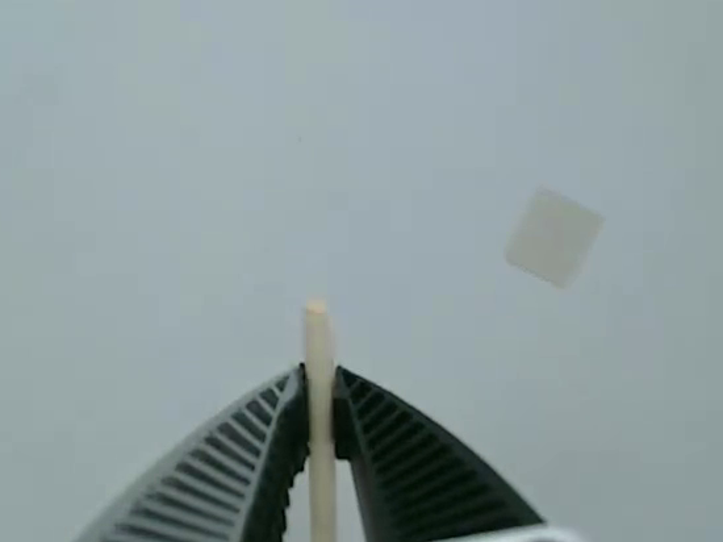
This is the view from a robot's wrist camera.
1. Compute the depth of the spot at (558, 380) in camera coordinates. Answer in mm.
472 millimeters
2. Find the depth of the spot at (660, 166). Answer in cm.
44 centimeters
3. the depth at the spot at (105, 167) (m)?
0.38 meters
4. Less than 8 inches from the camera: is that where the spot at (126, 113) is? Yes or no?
no
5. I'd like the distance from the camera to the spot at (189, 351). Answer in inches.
17 inches
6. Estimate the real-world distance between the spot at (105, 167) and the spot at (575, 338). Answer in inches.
14 inches
